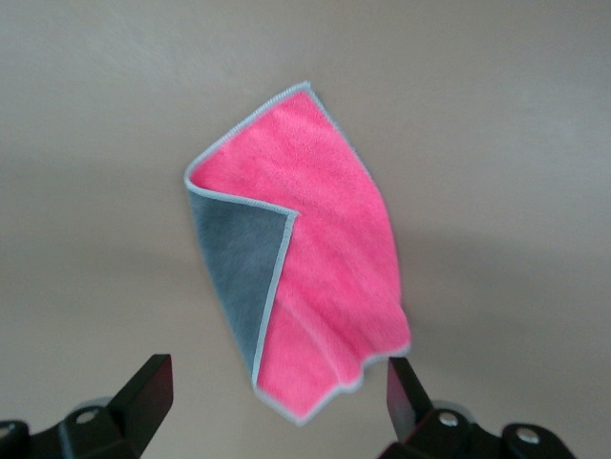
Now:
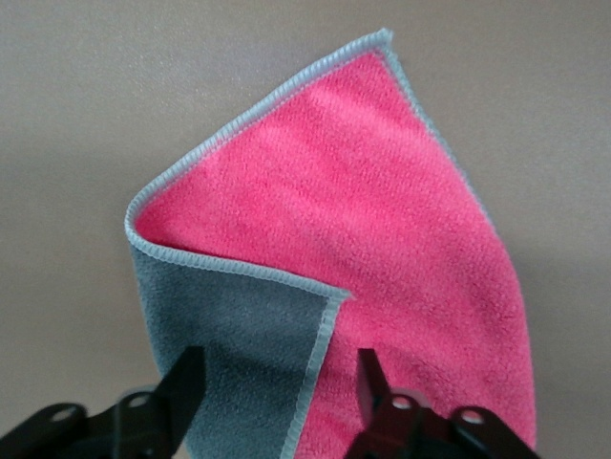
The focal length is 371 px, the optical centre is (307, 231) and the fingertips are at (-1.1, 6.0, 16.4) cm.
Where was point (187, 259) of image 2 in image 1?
[216, 195]
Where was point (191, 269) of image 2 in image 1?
[218, 200]
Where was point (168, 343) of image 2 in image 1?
[208, 241]
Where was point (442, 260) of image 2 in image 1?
[345, 194]
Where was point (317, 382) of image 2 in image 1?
[284, 260]
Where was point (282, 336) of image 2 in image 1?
[265, 236]
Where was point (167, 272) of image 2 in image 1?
[207, 202]
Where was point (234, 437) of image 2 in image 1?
[242, 290]
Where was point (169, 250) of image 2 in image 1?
[207, 191]
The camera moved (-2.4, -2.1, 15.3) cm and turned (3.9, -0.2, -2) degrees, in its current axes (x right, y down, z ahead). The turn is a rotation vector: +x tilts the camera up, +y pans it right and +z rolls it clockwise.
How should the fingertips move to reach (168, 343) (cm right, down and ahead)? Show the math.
Same point in image 1: (208, 241)
Lens distortion: small
Corrected for the turn = (208, 241) rotated by (-3.9, 0.2, 2) degrees = (208, 263)
Parallax in y = 263 − 343 = -80 px
Pixels from centre = 263 − 231 = 32 px
Depth = (focal length × move down − pixels from centre × move ahead) / parallax = (371 × (-2.1) − 32 × 15.3) / (-80) = (-779.1 − 489.6) / (-80) = -1268.7 / (-80) = 15.9 cm
Right of the camera = (x − centre x) × depth / focal length = (168 − 307) × 15.9 / 371 = -6.0 cm
Down from the camera = (y − centre y) × depth / focal length = (343 − 231) × 15.9 / 371 = 4.8 cm
Offset = (right, down, depth) − fingertips = (-6.0, 4.8, 15.9) − (-1.1, 6.0, 16.4) = (-4.9, -1.2, -0.5) cm
Would closing now pinch that exact spot? maybe
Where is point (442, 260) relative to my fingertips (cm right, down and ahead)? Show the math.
Same point in image 1: (345, 194)
Lens distortion: small
Corrected for the turn = (345, 194) rotated by (-3.9, 0.2, 2) degrees = (347, 221)
Parallax in x = 347 − 442 = -95 px
Pixels from centre = 347 − 307 = 40 px
Depth = (focal length × move right − pixels from centre × move ahead) / parallax = (371 × (-2.4) − 40 × 15.3) / (-95) = (-890.4 − 612) / (-95) = -1502.4 / (-95) = 15.8 cm
Right of the camera = (x − centre x) × depth / focal length = (442 − 307) × 15.8 / 371 = 5.7 cm
Down from the camera = (y − centre y) × depth / focal length = (260 − 231) × 15.8 / 371 = 1.2 cm
Offset = (right, down, depth) − fingertips = (5.7, 1.2, 15.8) − (-1.1, 6.0, 16.4) = (6.8, -4.8, -0.6) cm
Would closing now pinch that exact spot? no
